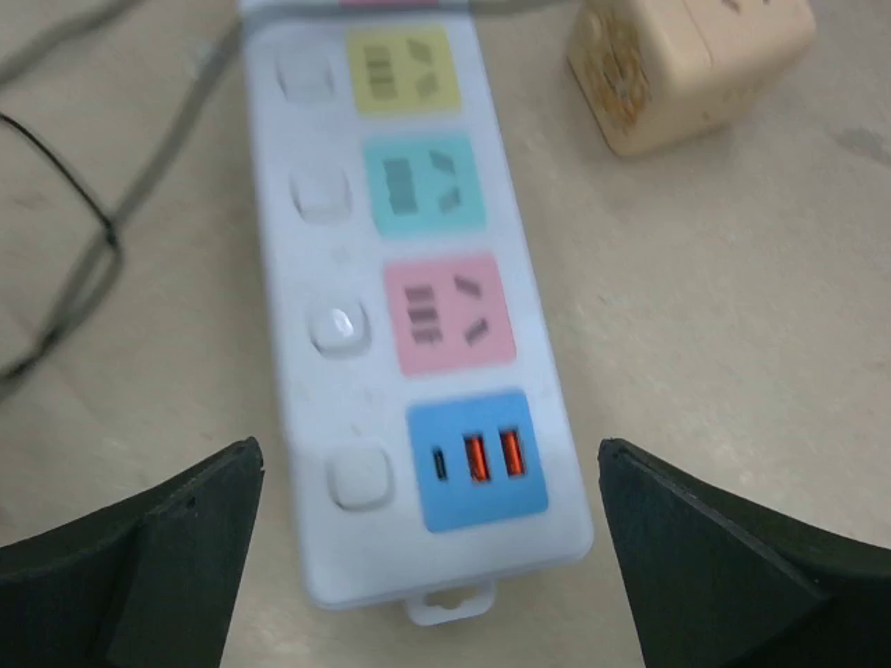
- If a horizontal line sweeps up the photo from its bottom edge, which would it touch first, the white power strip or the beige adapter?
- The white power strip.
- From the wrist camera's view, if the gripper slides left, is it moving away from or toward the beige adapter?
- Away from.
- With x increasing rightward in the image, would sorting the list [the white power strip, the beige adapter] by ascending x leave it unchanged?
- Yes.
